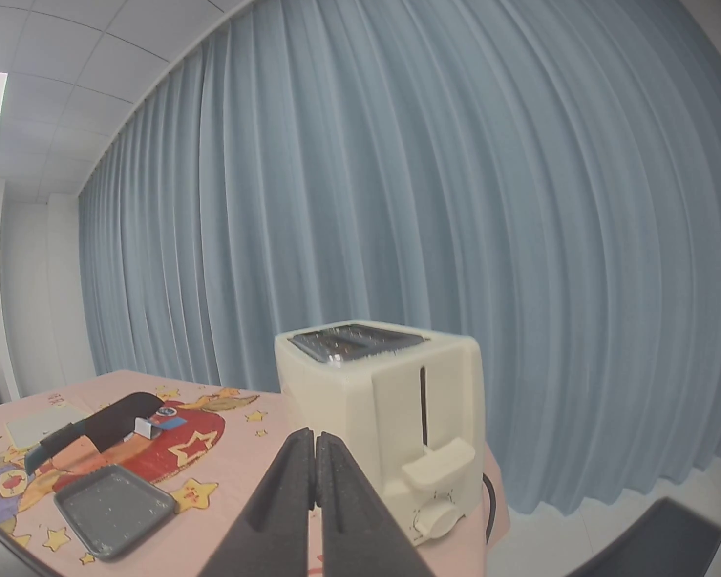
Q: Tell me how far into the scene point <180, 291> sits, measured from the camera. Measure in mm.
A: 1194mm
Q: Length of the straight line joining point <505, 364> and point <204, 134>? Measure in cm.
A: 171.5cm
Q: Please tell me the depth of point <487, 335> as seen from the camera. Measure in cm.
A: 74.8cm
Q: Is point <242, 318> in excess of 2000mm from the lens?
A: No
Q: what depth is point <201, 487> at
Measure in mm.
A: 202mm
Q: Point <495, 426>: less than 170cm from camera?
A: Yes
